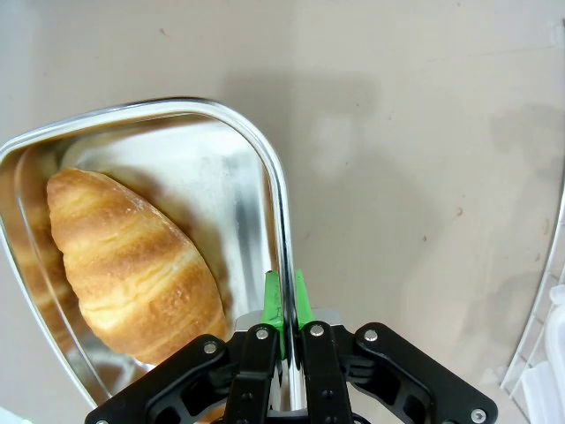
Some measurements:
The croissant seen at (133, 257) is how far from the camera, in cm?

13.6 cm

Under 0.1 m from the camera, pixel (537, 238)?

no

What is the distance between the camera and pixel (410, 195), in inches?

6.5 in

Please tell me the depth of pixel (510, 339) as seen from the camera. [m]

0.193 m

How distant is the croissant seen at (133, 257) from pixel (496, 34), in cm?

23.2 cm

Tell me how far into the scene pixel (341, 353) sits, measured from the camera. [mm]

98 mm

